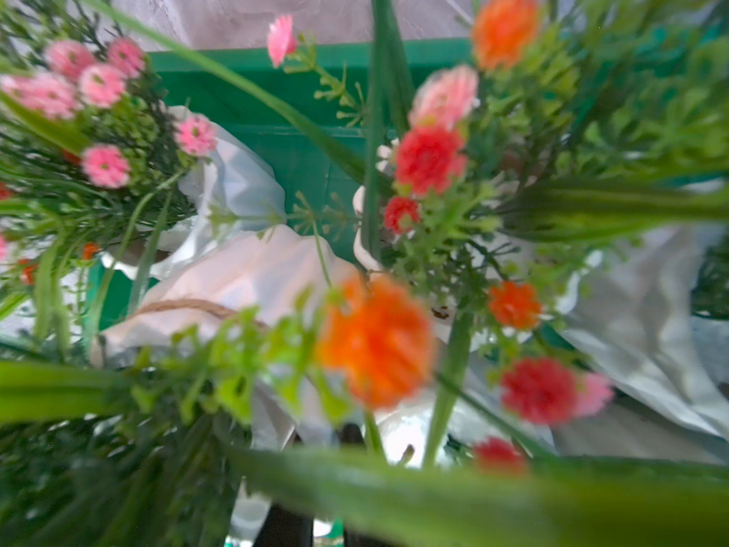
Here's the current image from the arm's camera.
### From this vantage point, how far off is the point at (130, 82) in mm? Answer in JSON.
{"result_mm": 81}

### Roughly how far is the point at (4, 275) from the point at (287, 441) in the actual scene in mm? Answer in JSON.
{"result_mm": 119}

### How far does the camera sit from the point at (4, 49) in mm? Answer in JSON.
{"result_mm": 72}

